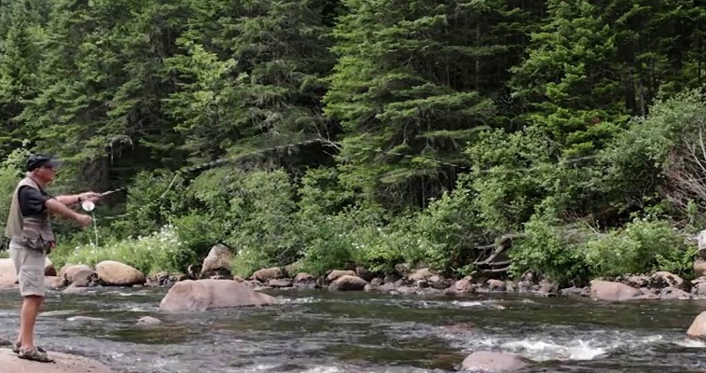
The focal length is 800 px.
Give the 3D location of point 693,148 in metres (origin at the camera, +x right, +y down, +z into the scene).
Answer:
(7.99, -0.89, 18.87)

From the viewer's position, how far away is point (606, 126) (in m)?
21.5

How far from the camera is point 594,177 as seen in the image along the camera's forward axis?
2016 centimetres

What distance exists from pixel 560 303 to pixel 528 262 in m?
3.66

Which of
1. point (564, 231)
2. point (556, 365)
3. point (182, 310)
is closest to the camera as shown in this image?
point (556, 365)

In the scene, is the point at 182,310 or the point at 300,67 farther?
the point at 300,67

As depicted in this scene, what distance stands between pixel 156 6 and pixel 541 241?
20.6m

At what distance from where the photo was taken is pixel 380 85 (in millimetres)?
24155

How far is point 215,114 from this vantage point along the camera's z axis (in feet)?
96.5

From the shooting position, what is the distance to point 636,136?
19684 mm

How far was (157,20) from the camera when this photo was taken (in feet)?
108

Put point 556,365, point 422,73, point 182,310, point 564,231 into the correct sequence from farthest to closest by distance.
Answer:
point 422,73 → point 564,231 → point 182,310 → point 556,365

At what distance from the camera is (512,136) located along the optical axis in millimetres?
21407

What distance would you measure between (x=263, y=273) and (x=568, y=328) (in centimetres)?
1179

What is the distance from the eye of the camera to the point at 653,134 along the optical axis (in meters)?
19.3

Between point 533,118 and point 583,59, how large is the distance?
2.41 m

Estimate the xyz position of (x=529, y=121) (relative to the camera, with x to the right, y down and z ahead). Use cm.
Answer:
(521, -192, 2368)

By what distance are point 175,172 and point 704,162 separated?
19183 mm

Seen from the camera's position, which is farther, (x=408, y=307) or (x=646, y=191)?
(x=646, y=191)

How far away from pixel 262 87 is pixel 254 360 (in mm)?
20639

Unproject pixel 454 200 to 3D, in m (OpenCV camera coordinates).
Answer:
(2.55, 0.36, 20.12)

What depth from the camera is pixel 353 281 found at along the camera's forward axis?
19783 millimetres

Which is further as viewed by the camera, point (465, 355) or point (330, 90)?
point (330, 90)
